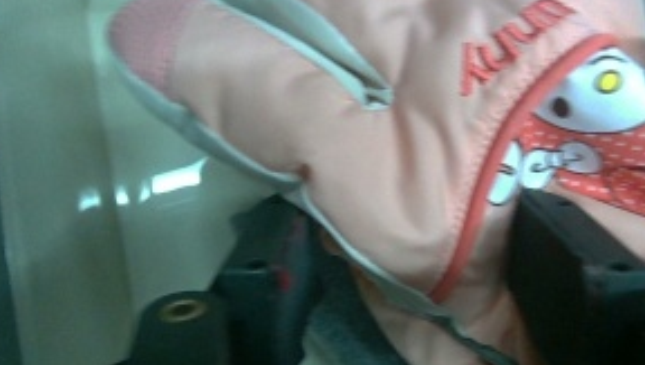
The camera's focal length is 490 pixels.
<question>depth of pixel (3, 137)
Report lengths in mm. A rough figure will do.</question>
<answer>101</answer>
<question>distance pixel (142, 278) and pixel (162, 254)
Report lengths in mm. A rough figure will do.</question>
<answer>10</answer>
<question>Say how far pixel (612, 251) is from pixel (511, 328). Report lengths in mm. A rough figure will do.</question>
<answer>28</answer>
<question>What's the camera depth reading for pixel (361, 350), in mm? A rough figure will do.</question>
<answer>132</answer>
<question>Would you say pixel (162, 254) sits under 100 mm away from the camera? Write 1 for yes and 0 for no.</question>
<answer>0</answer>
